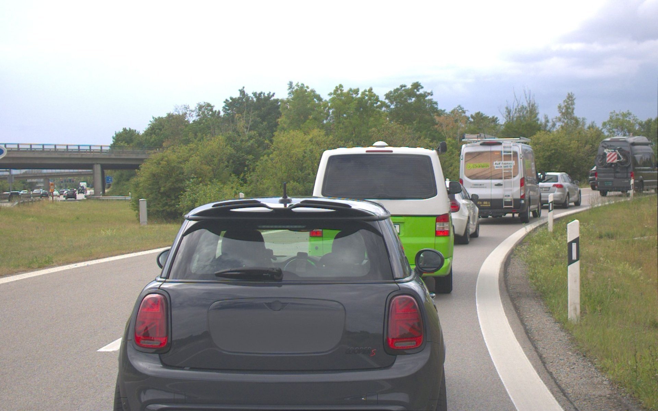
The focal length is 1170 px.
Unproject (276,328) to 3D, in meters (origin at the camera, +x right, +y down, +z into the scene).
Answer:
(-0.25, 0.63, 5.82)

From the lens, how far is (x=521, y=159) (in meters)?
34.6

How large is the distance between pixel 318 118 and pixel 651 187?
25.6 metres

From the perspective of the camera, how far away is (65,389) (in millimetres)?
8561

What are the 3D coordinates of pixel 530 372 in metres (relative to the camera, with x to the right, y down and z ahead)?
(1.63, 1.36, 9.39)

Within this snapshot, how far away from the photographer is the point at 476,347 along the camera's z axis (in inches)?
421

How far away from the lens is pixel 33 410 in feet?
26.0

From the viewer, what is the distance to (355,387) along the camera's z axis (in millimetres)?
5669

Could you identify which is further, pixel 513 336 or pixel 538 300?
pixel 538 300

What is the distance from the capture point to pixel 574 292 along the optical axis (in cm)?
1369

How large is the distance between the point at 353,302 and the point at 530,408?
2549mm

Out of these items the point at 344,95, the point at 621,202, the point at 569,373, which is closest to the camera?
the point at 569,373

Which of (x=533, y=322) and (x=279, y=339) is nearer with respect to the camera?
(x=279, y=339)

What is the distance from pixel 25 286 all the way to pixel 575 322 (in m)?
7.91

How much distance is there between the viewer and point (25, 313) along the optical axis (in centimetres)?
1325

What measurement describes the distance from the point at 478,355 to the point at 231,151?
2320 inches

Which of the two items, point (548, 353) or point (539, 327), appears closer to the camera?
point (548, 353)

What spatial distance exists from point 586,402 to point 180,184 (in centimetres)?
5279

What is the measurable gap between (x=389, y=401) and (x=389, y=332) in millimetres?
330

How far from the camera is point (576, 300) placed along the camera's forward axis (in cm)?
1381

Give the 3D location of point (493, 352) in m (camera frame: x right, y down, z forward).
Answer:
(1.49, 1.34, 10.49)

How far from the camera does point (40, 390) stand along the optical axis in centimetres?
861

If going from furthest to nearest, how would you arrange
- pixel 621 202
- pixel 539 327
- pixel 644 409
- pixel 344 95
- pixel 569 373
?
pixel 344 95 → pixel 621 202 → pixel 539 327 → pixel 569 373 → pixel 644 409
